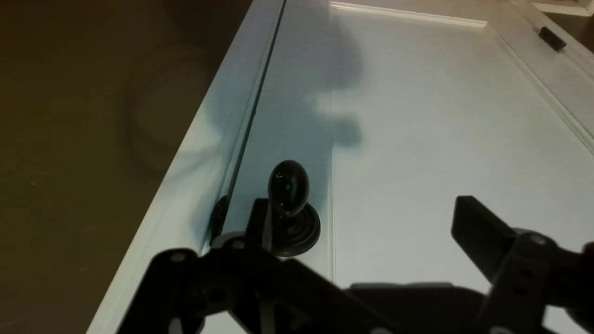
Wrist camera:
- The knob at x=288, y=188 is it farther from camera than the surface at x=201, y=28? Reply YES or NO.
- NO
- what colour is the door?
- white
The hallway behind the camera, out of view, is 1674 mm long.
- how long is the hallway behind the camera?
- The hallway is 1674 mm long.
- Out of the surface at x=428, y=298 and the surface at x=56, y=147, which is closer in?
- the surface at x=428, y=298
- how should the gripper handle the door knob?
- grip around it firmly, then turn gently
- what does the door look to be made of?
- It looks like painted wood.
